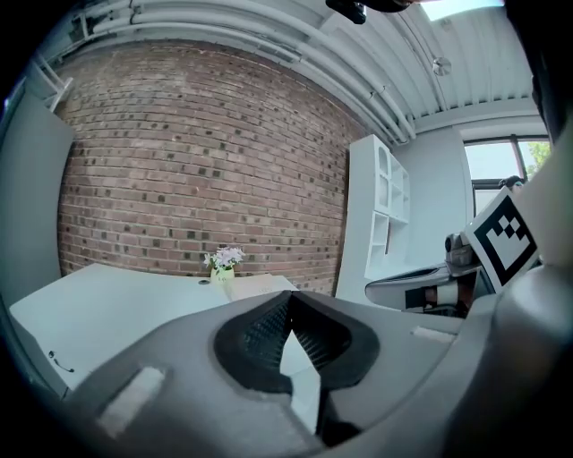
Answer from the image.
The thin beige slab @ (255, 285) is at a depth of 55.6 cm.
Along the camera's viewing axis, the spot at (336, 173) is 109.6 cm out.
The camera is separated from the spot at (214, 258) by 57.3 cm.
Straight-line distance, the spot at (402, 262) to the thin beige slab @ (255, 285): 176.5 cm.
The camera's distance to the spot at (297, 165) comes out to 90.7 cm.
The spot at (408, 170) has a depth from the camera of 147.4 cm.
Measured point to point, the spot at (336, 173) and the spot at (191, 308) are 129.7 cm apart.
